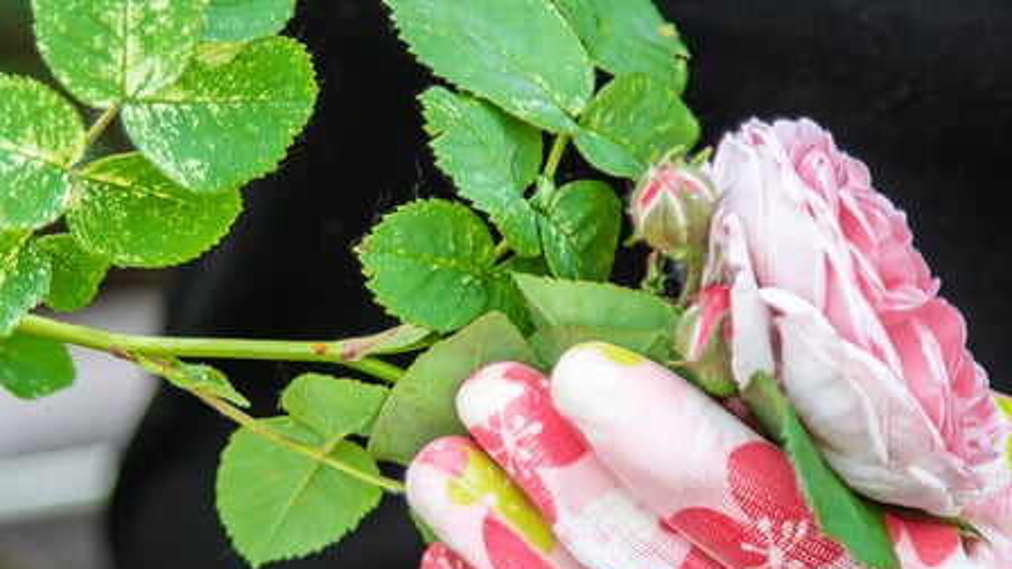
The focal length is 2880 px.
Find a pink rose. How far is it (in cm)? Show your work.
Pixel: (850, 321)
Opposite edges: (737, 132), (958, 511)
Apparent size = sqrt((958 - 737)^2 + (511 - 132)^2) = 439 px
Physical size ≈ 7.3 cm
Depth = focal length * physical size / apparent size = 2880 * 7.3 / 439 = 47.9 cm
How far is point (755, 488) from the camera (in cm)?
51.4
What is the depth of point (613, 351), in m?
0.501
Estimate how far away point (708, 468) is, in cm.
50.9
